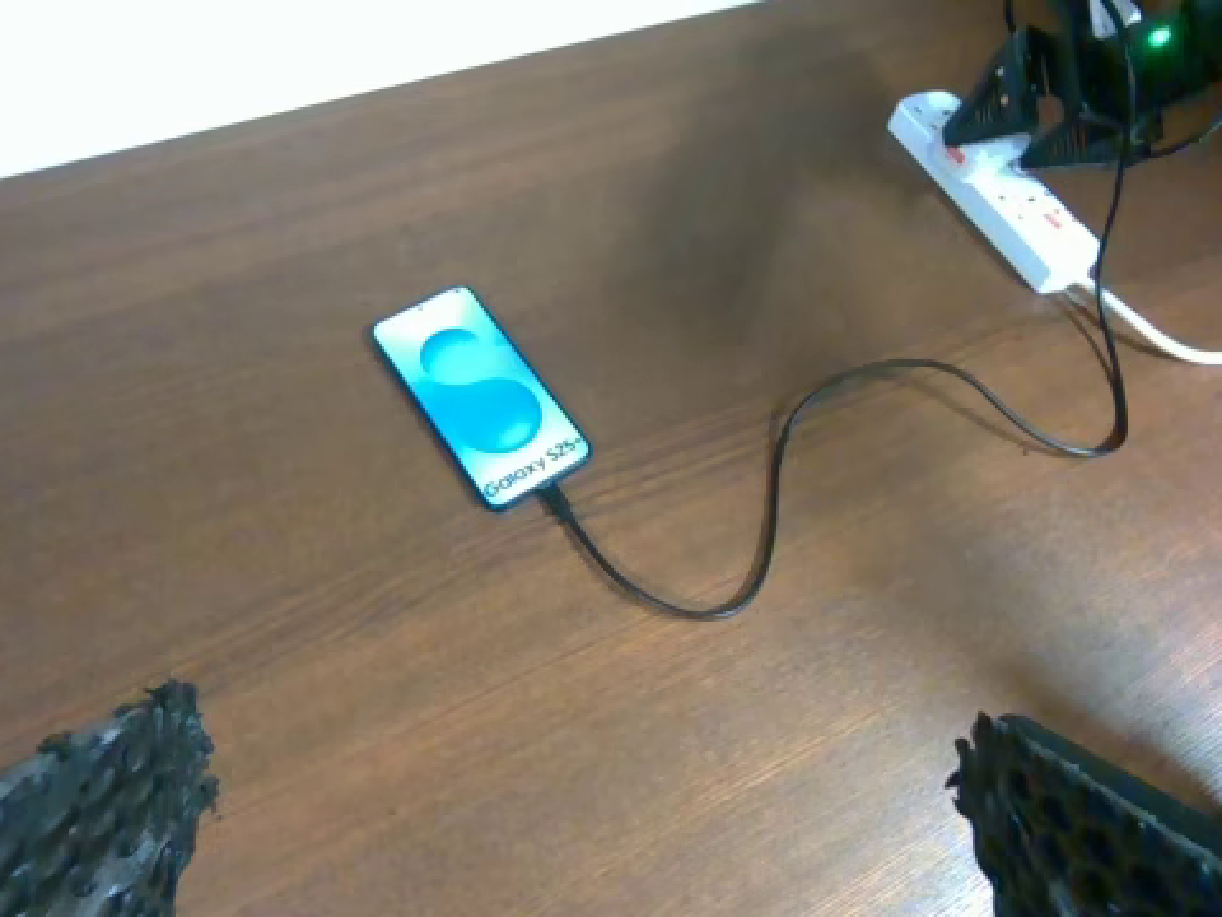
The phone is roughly 74 millimeters across.
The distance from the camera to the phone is 517 millimeters.
